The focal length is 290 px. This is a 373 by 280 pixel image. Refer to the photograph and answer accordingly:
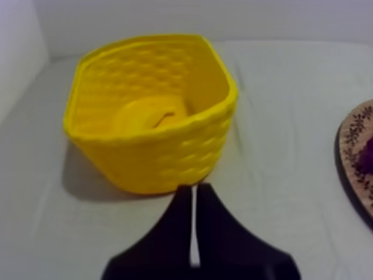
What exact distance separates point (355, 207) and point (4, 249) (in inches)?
17.86

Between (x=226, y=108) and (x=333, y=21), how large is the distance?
0.555 m

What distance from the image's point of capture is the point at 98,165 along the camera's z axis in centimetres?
31.5

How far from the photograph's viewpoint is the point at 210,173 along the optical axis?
383mm

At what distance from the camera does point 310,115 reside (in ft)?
1.479

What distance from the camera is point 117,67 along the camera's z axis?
16.96 inches

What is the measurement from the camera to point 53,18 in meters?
0.654

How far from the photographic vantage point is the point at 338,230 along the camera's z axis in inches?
11.26

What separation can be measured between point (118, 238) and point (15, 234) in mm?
155

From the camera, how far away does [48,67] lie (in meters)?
0.724

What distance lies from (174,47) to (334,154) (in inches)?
11.42

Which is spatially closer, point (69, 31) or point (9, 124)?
point (9, 124)

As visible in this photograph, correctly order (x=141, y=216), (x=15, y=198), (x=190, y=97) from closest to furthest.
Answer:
(x=141, y=216) < (x=15, y=198) < (x=190, y=97)

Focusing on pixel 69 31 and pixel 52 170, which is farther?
pixel 69 31

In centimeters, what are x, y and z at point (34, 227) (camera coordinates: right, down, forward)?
(-20.4, 11.6, 33.3)

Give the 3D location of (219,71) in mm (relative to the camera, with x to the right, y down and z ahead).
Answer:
(40, -84, 345)

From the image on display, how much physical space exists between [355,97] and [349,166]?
0.213 metres

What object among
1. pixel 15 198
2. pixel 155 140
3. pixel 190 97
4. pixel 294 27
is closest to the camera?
pixel 155 140

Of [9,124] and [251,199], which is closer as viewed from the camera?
[251,199]

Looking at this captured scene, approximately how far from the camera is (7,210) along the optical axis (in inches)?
14.00

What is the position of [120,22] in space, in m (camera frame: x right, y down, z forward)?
(-0.164, -0.294, 0.667)

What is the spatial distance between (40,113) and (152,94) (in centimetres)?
25.5

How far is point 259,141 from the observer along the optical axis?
41.9 centimetres
